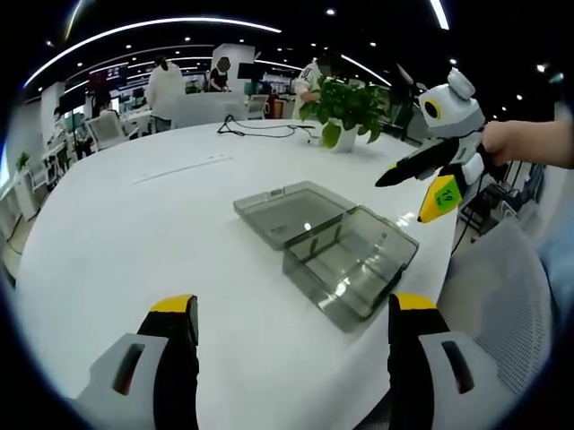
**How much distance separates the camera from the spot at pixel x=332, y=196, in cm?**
32.6 cm

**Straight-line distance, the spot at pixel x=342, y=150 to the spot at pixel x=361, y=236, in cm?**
48.8 cm

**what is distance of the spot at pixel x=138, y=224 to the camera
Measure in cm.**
24.0 cm

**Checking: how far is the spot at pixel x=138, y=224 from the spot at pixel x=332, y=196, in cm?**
34.1 cm

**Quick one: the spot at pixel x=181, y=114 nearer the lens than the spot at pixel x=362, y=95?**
No

